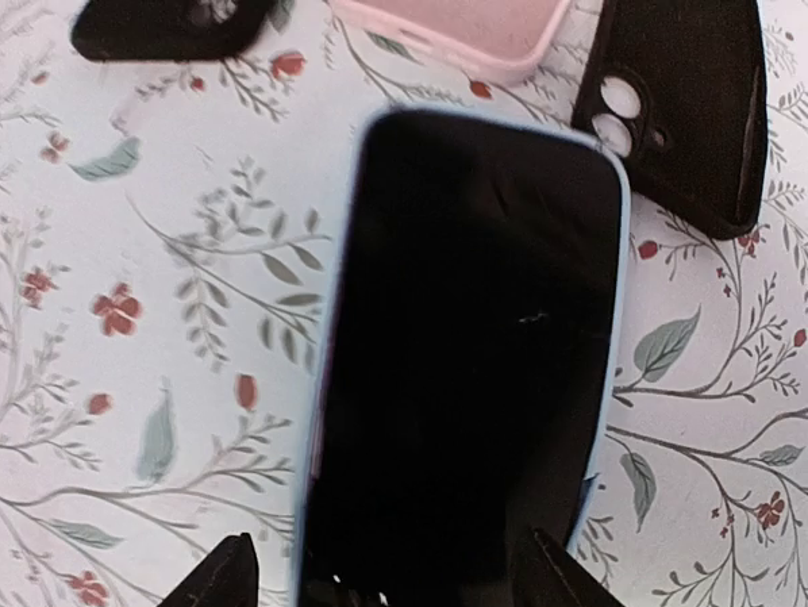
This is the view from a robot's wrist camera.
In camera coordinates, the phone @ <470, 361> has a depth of 11 cm.
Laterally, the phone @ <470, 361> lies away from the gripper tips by 2 cm right.
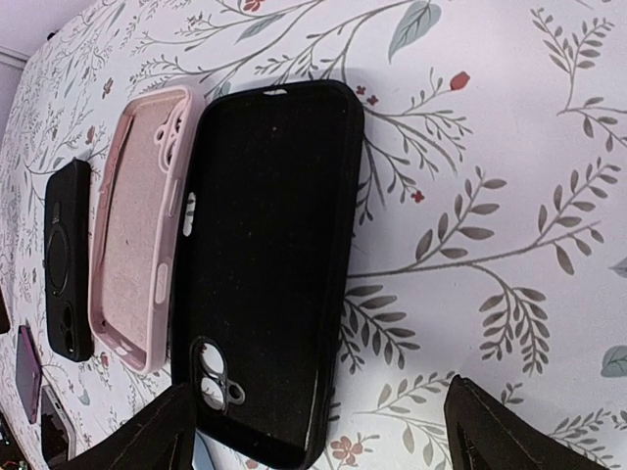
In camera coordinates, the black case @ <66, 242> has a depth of 20 cm.
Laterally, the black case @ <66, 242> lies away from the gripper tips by 18 cm left.
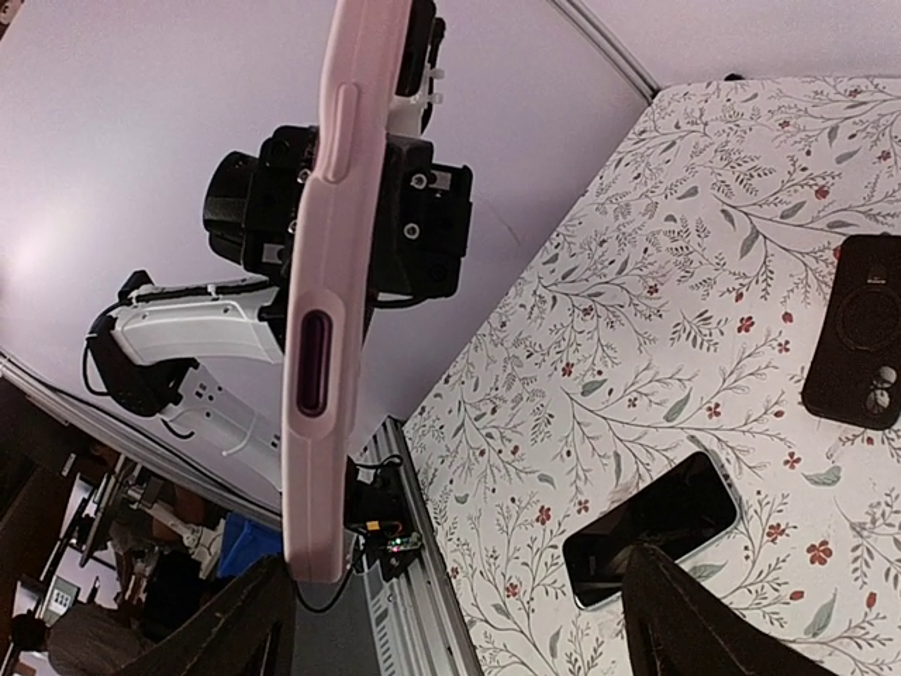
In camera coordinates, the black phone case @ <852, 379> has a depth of 24 cm.
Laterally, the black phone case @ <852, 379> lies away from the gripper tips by 26 cm right.
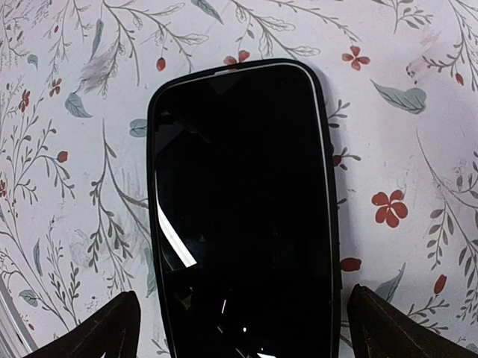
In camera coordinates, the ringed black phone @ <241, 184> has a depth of 10 cm.
